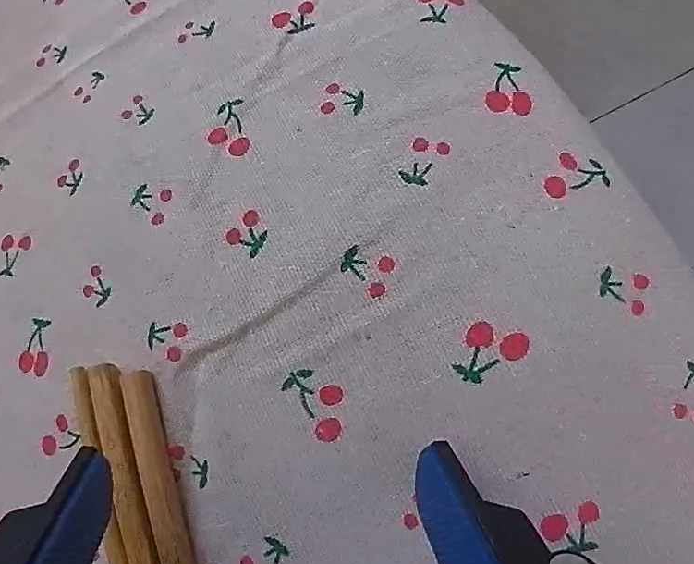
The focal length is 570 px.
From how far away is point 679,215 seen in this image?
1.221ft

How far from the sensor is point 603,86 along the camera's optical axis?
0.41 metres

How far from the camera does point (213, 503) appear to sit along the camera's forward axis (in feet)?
0.42

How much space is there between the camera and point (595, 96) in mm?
407

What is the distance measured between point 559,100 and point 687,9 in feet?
1.39

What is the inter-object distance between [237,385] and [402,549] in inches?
2.19

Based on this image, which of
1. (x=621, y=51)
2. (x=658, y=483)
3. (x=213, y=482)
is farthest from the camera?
(x=621, y=51)

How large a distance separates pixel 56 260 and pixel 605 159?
156 mm

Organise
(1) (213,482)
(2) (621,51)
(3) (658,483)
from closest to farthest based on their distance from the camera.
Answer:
1. (3) (658,483)
2. (1) (213,482)
3. (2) (621,51)

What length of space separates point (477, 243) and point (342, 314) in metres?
0.04

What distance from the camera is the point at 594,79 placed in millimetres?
411

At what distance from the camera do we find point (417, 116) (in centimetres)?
14.2

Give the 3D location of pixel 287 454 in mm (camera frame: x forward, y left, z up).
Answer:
(128, 13, -40)

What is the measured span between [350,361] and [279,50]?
0.09m

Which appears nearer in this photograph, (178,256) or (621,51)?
(178,256)

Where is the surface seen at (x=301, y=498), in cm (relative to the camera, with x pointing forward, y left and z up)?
(12.5, 1.0, -5.0)

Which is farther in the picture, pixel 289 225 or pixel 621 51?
pixel 621 51

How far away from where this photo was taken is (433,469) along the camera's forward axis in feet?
0.35

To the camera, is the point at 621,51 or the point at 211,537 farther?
the point at 621,51

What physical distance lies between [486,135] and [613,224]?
0.04 metres

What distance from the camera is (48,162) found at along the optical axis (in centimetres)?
16.6

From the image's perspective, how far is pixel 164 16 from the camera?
170 millimetres

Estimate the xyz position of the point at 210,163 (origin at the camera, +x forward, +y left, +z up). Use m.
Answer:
(0.151, 0.037, 0.033)
